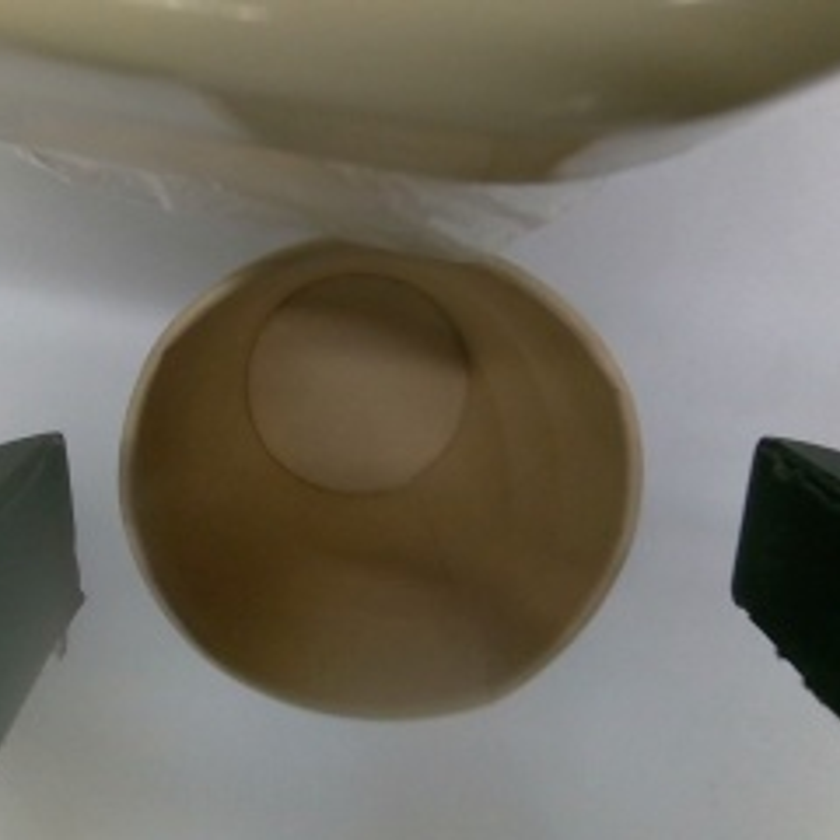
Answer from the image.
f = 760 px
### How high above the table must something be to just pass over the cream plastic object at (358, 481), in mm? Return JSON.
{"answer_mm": 81}

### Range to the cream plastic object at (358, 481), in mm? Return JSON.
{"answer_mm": 188}

